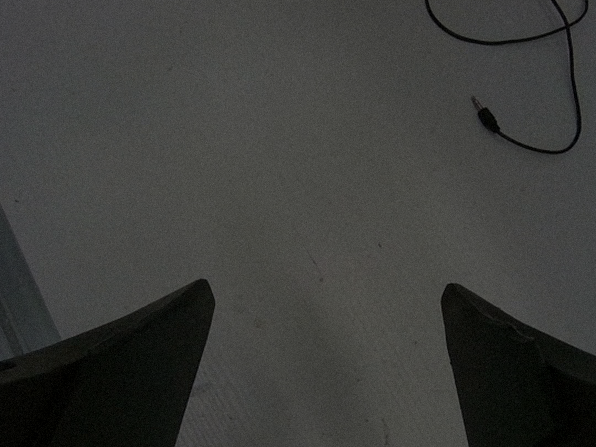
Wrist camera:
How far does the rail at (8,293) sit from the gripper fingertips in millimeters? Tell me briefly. Looks like 227 millimetres.
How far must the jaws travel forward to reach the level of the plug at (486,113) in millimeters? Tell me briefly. Close to 192 millimetres.
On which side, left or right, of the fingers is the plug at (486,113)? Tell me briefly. Right.
